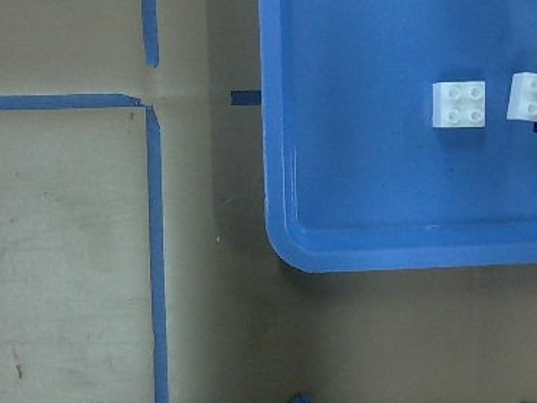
Is the block seen at (456, 103) narrower than a width of 0.017m? (yes/no) no
Right or left? Which way must the block seen at (456, 103) be moved for it to appear horizontally centred in the photo? left
